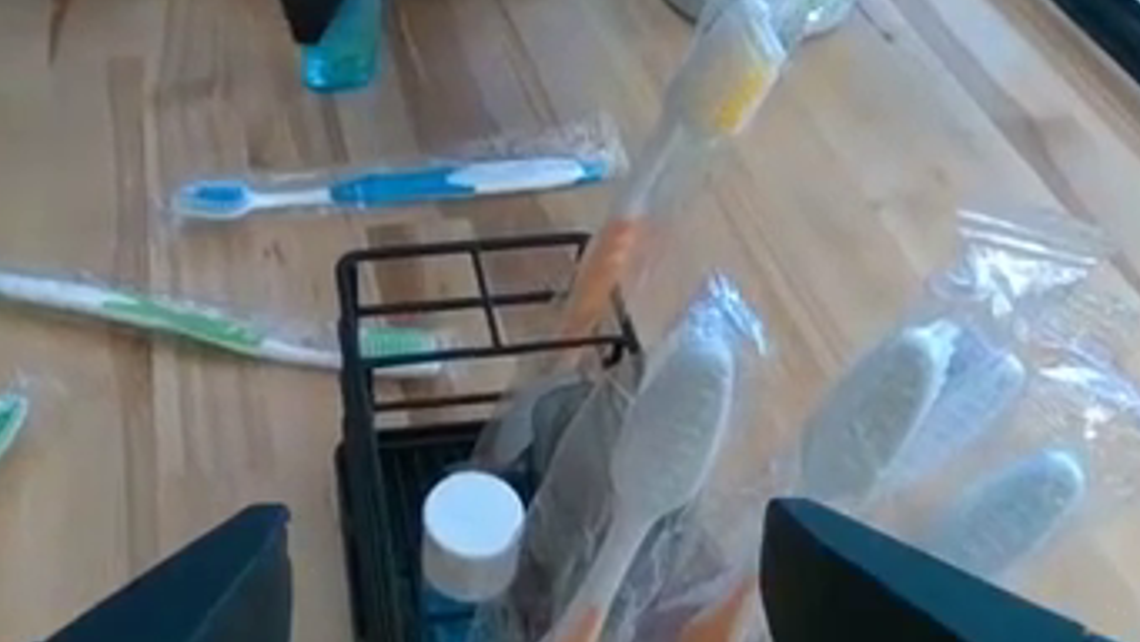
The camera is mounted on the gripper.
Suppose a person claims the small blue bottle at x=342, y=55 is farther from the lens than the white cap at x=469, y=509. Is that person right or wrong?
right

Would the white cap at x=469, y=509 need a longer hook than the small blue bottle at x=342, y=55 to pull it in to the camera?
no

